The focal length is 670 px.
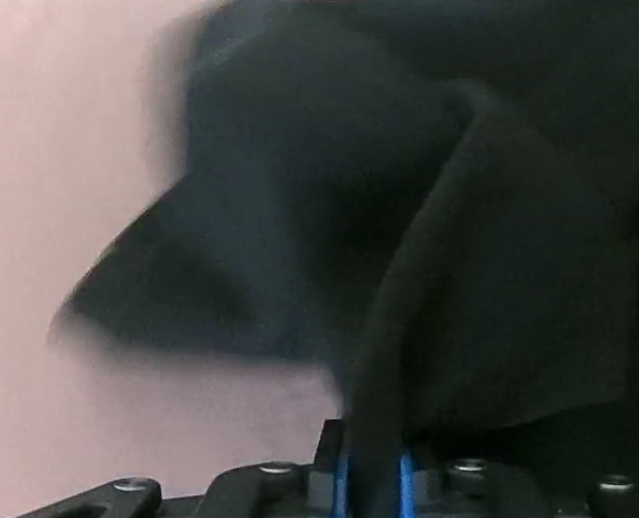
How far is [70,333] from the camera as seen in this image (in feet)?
0.69

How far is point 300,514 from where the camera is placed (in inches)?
3.89

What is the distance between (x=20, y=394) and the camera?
0.20m

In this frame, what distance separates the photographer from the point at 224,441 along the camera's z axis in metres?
0.19

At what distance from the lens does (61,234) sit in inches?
9.11

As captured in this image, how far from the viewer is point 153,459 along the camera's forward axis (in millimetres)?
191

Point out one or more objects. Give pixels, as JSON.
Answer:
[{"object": "black garment", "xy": [579, 196]}]

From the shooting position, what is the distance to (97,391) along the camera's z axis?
201 mm
